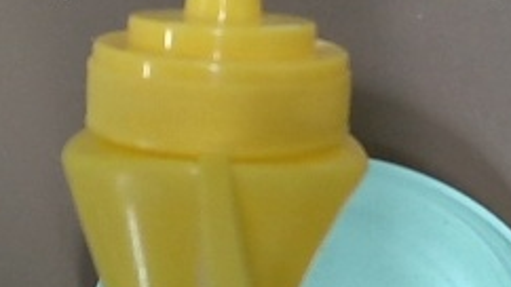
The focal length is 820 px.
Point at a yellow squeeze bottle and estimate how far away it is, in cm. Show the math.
Pixel: (233, 83)
Edges: (66, 145), (316, 248)
Size in the image = √((316 − 66)² + (248 − 145)²) = 270 px
True size ≈ 4.1 cm
Depth = focal length × true size / size in the image = 820 × 4.1 / 270 = 12.5 cm
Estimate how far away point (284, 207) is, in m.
0.12
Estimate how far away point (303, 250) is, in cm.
12.4
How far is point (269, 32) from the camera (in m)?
0.13
